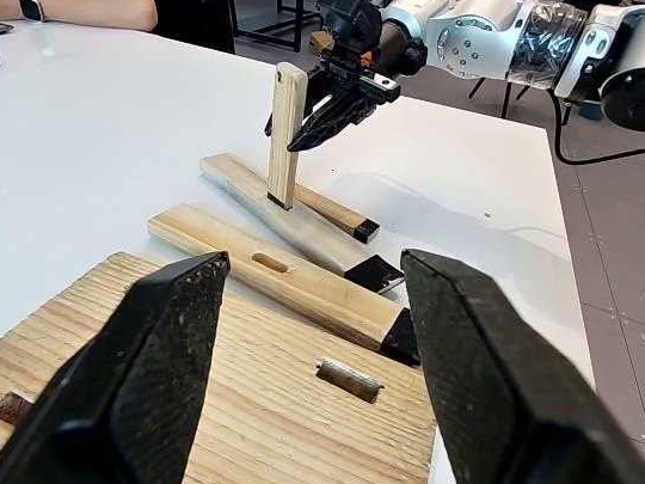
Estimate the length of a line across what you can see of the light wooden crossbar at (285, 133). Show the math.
True span ~ 11.6 cm
Edge pixels: (278, 205), (292, 65)
Span in the image = sqrt((292 - 278)**2 + (205 - 65)**2) = 141 px
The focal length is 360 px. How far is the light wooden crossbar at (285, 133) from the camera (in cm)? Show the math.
Distance from the camera = focal length * true span / span in the image = 360 * 11.6 / 141 = 29.6 cm
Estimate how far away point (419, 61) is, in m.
0.324
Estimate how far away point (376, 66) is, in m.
0.304
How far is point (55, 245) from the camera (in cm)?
29.0
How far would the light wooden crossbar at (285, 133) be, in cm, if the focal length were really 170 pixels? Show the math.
Distance from the camera = focal length * true span / span in the image = 170 * 11.6 / 141 = 14.0 cm
